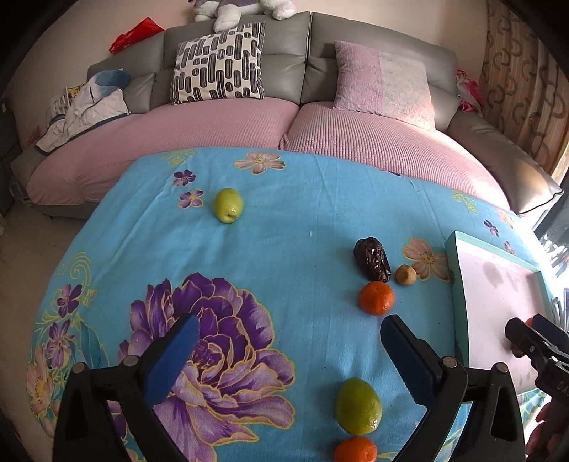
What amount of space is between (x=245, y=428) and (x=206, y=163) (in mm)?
392

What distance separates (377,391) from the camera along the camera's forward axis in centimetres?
15.9

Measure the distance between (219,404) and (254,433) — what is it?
1.54 inches

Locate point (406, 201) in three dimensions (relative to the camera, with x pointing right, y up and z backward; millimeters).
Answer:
(200, 83, -326)

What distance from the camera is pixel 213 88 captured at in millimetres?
614

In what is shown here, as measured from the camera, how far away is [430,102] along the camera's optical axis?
563 millimetres

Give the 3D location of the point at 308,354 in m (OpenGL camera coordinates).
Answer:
(0.018, -0.093, -0.180)

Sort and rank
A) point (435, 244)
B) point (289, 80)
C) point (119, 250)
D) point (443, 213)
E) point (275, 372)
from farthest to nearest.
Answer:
point (289, 80)
point (443, 213)
point (435, 244)
point (119, 250)
point (275, 372)

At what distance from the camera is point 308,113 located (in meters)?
0.645

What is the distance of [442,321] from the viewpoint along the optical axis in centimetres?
19.9

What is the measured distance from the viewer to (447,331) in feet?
0.628

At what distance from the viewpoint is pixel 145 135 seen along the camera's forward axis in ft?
1.580

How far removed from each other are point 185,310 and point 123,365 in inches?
5.72

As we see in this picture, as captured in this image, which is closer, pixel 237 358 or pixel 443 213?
pixel 237 358

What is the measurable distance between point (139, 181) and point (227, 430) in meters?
0.402

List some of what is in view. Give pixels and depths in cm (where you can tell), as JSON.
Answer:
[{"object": "grey sofa", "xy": [306, 46]}, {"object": "orange", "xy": [355, 449]}, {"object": "dark date", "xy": [371, 259], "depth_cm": 22.5}, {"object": "small brown nut", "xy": [406, 275], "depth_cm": 22.0}, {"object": "blue flowered cloth", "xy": [284, 227], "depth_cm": 27.4}, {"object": "tray", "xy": [453, 269], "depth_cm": 22.4}]

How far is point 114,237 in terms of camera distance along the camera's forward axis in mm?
240

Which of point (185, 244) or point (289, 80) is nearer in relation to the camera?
point (185, 244)
